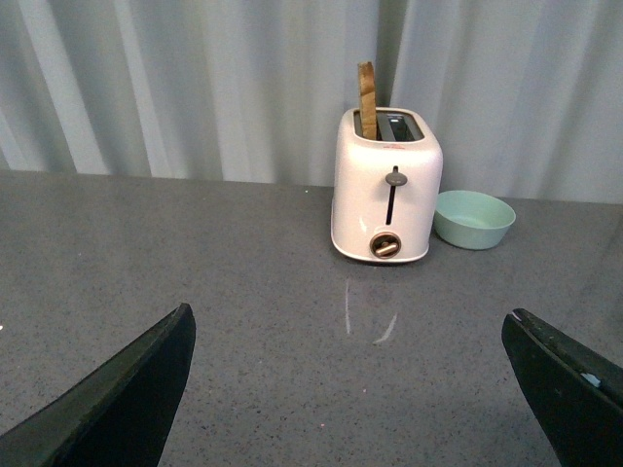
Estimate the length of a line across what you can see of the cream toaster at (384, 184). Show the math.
Actual span ≈ 12.8 cm
Edge pixels: (335, 181), (438, 189)
Span in the image = √((438 - 335)² + (189 - 181)²) = 103 px
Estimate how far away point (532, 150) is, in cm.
68.4
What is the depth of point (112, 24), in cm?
61.4
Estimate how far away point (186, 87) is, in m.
0.677
